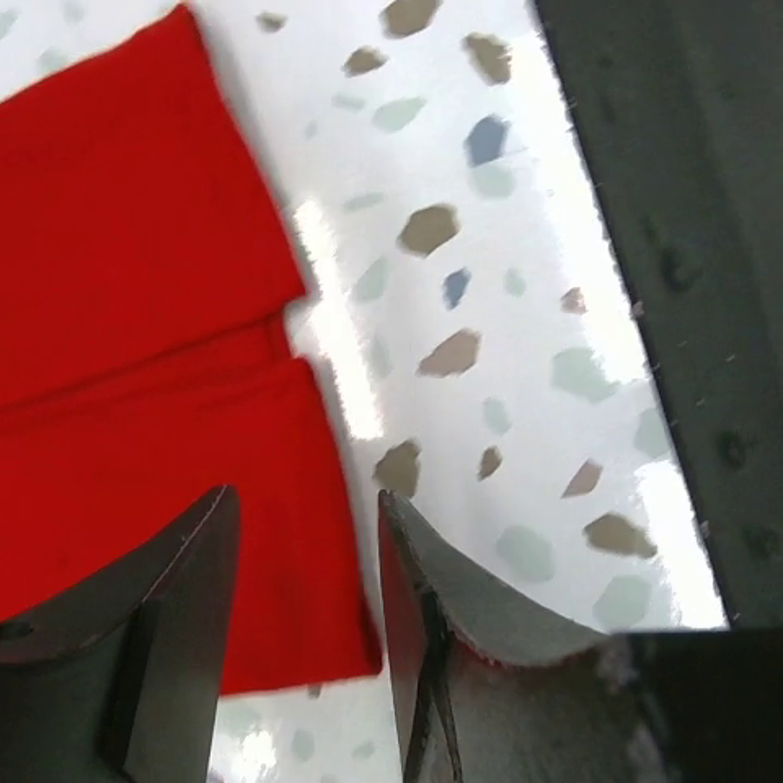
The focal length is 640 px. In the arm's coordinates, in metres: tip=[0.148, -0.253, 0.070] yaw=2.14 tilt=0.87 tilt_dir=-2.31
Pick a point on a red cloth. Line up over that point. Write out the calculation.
Red cloth: at (49, 292)
Going straight down, the gripper lands at: (368, 470)
Gap right in the image ≈ -0.117 m
Gap up in the image ≈ 0.060 m
Image right, in the arm's axes = (cos(yaw), sin(yaw)) = (cos(2.14), sin(2.14)) = (-0.539, 0.842)
Image up, in the arm's axes = (-sin(yaw), cos(yaw)) = (-0.842, -0.539)
Move = gap right × image right + gap up × image up = -0.117 × (-0.539, 0.842) + 0.060 × (-0.842, -0.539) = (0.013, -0.131) m
New position = tip + move = (0.148, -0.253) + (0.013, -0.131) = (0.161, -0.384) m
Distance to move = √(0.013² + (-0.131)²) = 0.132 m
Lined up to begin with (within 0.02 m)? 0.132 ≥ 0.02, so no
